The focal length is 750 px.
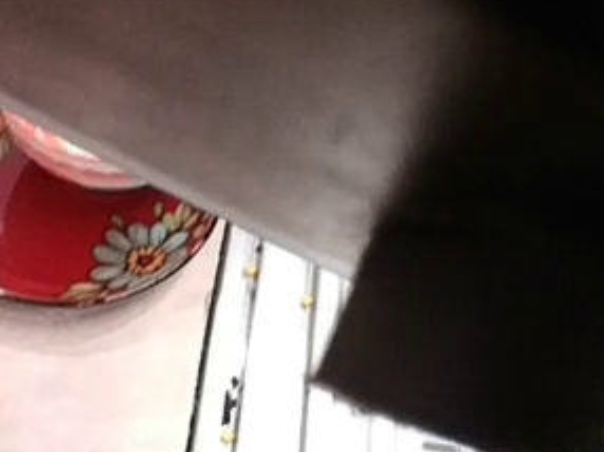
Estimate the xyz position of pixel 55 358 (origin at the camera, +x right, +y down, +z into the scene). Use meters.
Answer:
(-0.107, 0.055, 0.309)

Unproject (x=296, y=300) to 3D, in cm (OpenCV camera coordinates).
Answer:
(-0.3, 3.6, 35.9)

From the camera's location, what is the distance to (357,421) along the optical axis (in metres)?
0.325

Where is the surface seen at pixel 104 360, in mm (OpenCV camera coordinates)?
(-87, 57, 315)

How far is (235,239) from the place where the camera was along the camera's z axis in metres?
0.372

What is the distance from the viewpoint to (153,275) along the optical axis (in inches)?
13.08

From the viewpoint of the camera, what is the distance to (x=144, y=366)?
12.52 inches

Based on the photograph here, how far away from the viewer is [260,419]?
1.039 ft

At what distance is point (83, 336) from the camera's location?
0.319 metres

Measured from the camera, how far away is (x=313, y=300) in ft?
1.187

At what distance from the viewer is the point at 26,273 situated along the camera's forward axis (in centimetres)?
31.3

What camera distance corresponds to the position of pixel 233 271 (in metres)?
0.361
